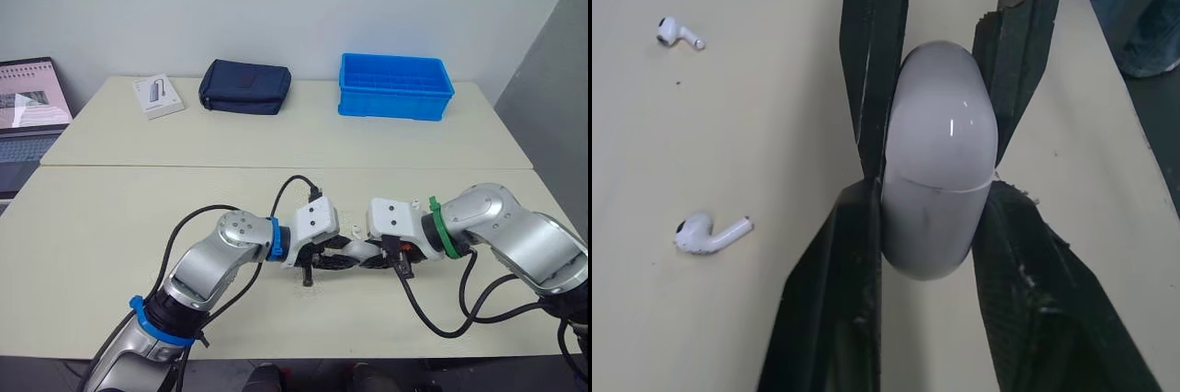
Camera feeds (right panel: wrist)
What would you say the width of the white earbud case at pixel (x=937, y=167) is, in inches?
0.8 inches

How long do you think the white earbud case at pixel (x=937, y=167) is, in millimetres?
51 millimetres

